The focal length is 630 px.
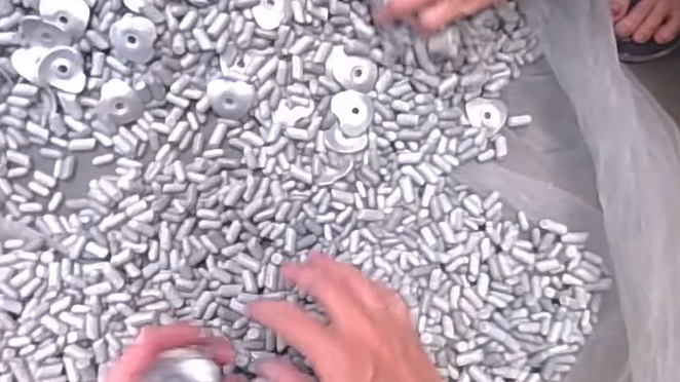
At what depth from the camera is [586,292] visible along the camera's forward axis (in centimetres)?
52.6

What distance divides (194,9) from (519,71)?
27.6 centimetres

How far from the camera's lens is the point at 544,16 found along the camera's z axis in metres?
0.54

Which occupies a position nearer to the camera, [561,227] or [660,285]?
[660,285]

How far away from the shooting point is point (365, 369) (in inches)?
13.47

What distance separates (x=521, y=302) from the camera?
513mm

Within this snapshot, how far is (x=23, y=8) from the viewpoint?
473 millimetres

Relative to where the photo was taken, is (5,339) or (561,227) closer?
(5,339)

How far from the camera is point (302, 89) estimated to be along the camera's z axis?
509mm

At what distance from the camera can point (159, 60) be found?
0.50 metres

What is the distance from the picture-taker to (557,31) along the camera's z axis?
0.50 m

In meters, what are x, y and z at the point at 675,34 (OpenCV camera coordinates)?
(0.293, -0.137, 0.553)

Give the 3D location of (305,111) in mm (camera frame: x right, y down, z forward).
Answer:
(-28, -65, 514)

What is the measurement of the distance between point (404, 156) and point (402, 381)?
0.725 ft

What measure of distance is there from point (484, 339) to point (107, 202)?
319mm

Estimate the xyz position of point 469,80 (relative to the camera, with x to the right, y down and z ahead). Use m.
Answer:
(0.110, -0.093, 0.533)

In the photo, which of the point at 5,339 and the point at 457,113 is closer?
the point at 5,339

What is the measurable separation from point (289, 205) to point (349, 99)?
0.331 ft

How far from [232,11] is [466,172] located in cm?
23.2

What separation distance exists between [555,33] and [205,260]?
1.093 ft

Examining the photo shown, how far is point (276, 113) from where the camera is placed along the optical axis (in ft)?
1.69
